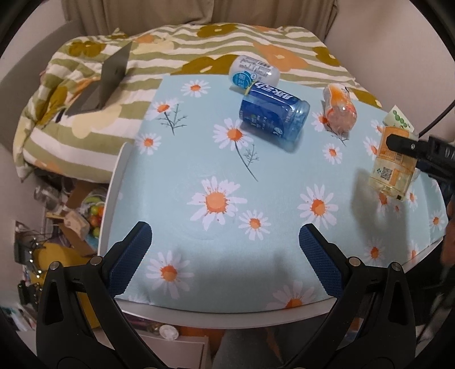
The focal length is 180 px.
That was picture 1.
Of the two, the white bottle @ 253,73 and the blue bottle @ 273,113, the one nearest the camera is the blue bottle.
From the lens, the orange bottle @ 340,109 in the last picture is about 229 mm away.
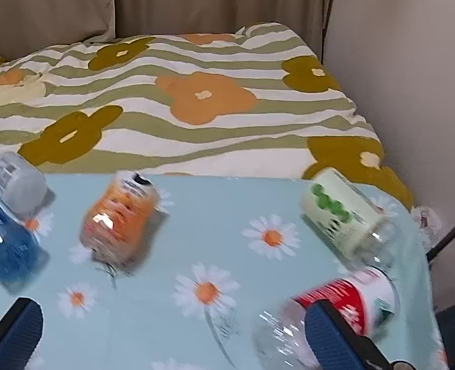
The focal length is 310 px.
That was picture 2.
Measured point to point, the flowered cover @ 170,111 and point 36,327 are 774 mm apart.
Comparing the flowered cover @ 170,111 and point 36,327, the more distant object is the flowered cover @ 170,111.
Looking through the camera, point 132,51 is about 1110 mm away.
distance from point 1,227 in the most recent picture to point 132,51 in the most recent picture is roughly 1040 mm
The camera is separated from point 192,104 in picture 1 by 275 mm.
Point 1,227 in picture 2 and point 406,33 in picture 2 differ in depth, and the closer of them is point 1,227 in picture 2.
